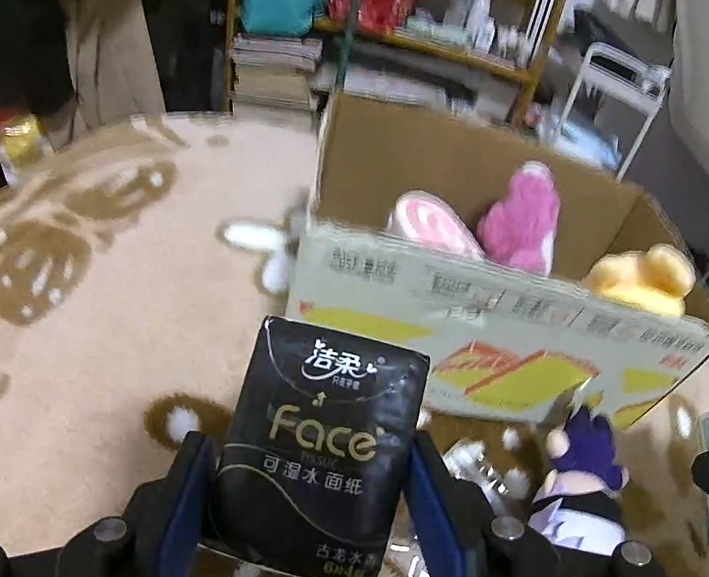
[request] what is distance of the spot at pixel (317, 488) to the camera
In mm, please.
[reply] about 97 millimeters
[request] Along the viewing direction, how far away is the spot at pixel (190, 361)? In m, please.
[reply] about 0.236 meters
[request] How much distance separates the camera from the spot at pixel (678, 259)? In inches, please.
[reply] about 7.1 inches
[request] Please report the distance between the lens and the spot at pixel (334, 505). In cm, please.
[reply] about 9.5 centimeters
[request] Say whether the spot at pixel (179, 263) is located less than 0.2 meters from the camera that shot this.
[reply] no
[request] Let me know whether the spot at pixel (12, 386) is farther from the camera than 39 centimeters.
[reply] no
